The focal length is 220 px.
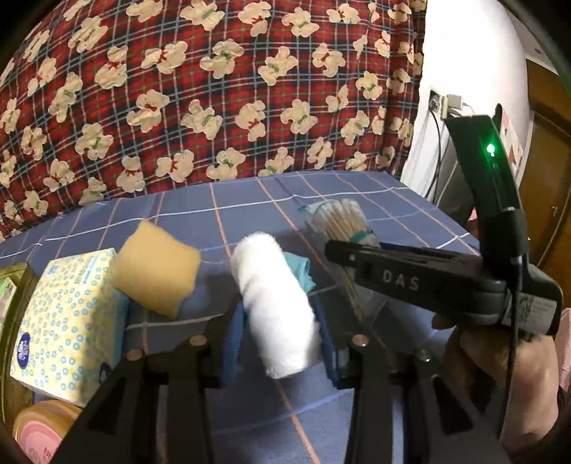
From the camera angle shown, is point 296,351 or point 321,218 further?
point 321,218

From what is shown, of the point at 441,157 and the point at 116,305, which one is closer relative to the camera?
the point at 116,305

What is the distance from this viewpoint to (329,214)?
182 millimetres

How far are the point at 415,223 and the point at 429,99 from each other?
0.489m

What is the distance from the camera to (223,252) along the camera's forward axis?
9.05 inches

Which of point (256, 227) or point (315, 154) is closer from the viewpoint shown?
point (256, 227)

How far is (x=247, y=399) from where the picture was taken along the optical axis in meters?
0.114

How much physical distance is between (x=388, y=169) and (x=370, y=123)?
0.442ft

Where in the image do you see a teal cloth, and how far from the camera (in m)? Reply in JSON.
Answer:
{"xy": [298, 268], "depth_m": 0.128}

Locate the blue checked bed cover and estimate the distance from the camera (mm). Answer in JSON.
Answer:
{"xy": [375, 200], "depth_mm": 369}

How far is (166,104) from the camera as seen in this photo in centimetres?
26.2

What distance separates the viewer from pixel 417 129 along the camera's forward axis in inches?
19.42

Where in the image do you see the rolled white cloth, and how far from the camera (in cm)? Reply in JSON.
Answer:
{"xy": [278, 307], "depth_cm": 9.7}

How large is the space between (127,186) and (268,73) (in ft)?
1.072

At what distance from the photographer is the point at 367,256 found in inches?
4.26

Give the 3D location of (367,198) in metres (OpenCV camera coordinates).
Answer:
(0.162, -0.084, 0.373)

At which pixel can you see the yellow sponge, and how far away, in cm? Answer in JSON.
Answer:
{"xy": [155, 268], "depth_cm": 14.0}

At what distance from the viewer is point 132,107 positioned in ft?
0.776

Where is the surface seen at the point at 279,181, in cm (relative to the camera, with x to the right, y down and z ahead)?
(0.1, -11.5, 39.1)

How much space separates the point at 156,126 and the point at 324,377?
399 millimetres

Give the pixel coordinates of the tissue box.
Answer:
(71,321)

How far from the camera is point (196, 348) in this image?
0.233ft
